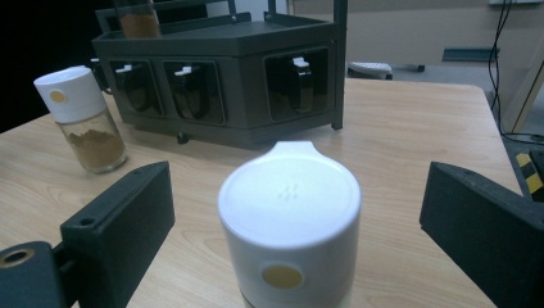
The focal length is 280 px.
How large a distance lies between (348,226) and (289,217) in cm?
2.2

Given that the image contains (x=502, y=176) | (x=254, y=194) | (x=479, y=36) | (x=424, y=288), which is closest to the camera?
(x=254, y=194)

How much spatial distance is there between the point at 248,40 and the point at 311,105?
0.361ft

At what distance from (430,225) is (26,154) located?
1.949ft

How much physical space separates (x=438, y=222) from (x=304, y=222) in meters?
0.04

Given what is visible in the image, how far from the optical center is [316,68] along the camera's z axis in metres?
0.35

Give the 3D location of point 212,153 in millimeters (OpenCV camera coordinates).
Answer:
(-87, -3, 414)

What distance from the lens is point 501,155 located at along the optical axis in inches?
13.32

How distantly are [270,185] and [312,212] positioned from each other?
25mm

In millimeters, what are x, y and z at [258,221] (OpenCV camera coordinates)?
(-5, 26, 109)

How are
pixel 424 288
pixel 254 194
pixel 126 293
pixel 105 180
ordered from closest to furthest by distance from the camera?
pixel 126 293 → pixel 254 194 → pixel 424 288 → pixel 105 180

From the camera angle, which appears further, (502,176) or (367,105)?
(367,105)

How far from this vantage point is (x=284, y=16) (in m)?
0.49

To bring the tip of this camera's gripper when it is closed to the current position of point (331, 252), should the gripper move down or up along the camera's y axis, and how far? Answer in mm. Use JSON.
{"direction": "down", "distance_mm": 28}

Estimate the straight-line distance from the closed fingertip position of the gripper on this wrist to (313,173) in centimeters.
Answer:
2.0

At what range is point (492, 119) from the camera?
0.41m

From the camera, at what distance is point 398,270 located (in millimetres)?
228

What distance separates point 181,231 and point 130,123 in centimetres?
27.9

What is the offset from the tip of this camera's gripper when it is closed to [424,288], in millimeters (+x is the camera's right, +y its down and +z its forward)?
(109, 94, 101)

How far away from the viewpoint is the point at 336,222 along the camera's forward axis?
0.10 meters

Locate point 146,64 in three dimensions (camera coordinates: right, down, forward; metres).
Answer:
(-0.176, -0.128, 0.394)

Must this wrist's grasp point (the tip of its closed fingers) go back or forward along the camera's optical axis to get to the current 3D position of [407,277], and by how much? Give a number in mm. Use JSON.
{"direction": "forward", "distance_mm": 109}

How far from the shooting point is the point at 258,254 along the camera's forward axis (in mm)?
103

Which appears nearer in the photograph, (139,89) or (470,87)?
(139,89)

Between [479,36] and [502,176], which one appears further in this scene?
[479,36]

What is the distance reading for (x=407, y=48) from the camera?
1.49 meters

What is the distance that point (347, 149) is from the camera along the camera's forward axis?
1.263 feet
